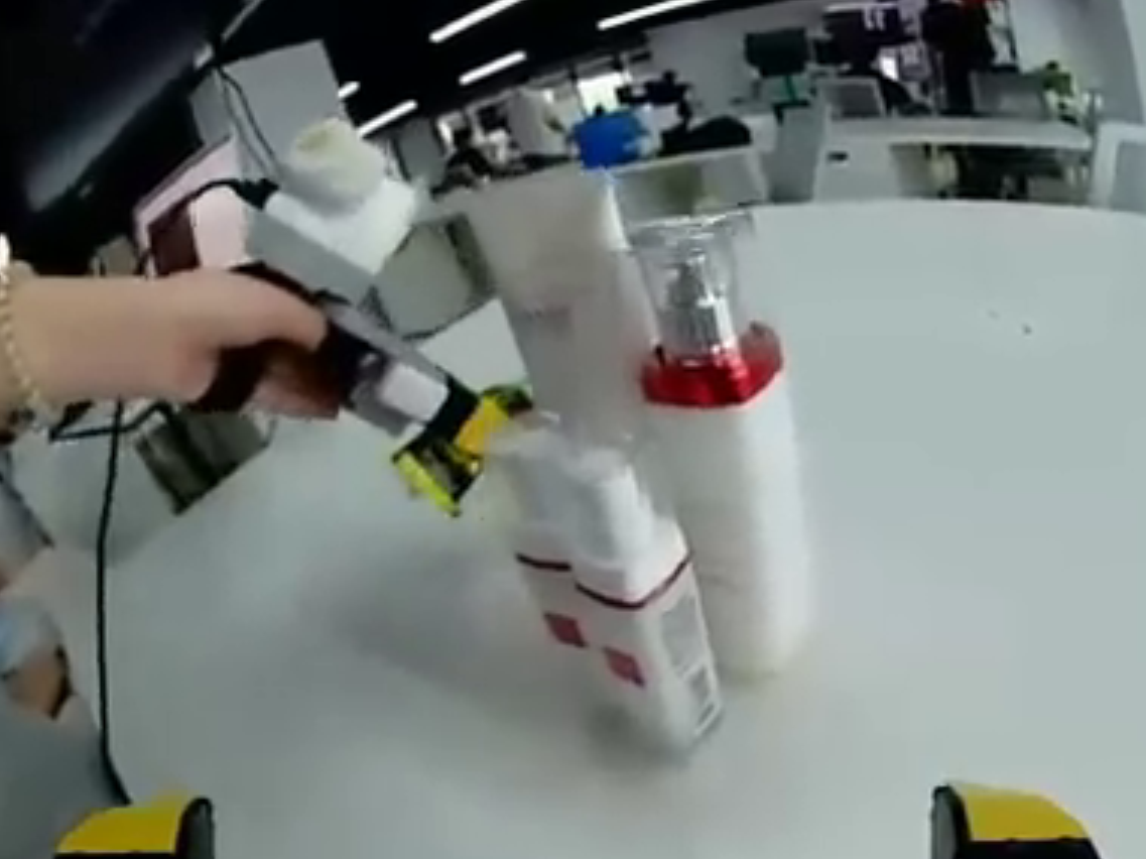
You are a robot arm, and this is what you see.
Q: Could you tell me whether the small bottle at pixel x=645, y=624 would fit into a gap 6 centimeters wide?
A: Yes
